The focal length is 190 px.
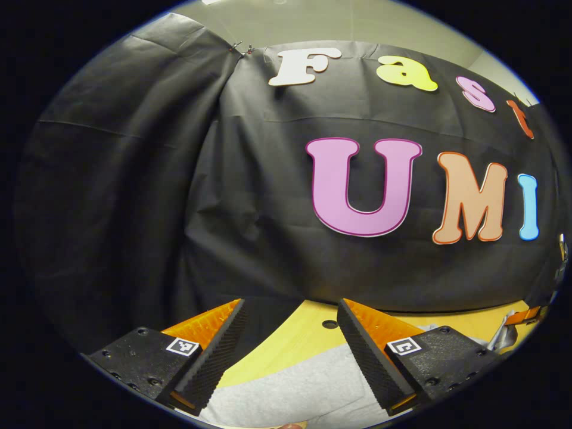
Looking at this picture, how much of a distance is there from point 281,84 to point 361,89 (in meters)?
0.308

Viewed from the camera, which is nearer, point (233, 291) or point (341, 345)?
point (341, 345)

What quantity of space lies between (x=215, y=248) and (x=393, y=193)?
0.626 m

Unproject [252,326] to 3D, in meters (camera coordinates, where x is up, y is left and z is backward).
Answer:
(-0.539, 0.146, -0.675)

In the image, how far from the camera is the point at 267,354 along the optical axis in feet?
1.219

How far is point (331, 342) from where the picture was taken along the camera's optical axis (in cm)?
42.2

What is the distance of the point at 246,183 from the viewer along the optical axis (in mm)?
630

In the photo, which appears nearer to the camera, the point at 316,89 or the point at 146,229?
the point at 146,229

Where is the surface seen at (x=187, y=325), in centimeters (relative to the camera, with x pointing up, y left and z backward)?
(-7.8, 6.2, -8.8)

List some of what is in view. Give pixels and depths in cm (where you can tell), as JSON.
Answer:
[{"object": "garment", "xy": [298, 387]}, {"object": "black cloth wall", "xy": [269, 239], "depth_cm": 65.0}]

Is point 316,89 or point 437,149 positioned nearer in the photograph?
point 437,149

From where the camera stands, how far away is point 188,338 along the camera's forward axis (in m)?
0.074

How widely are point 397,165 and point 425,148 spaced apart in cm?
15.0

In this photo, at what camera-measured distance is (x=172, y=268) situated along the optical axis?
22.85 inches

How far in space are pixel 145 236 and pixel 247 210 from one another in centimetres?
36.4

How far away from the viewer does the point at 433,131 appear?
43.0 cm

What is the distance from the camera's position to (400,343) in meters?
0.060

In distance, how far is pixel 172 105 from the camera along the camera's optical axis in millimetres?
444
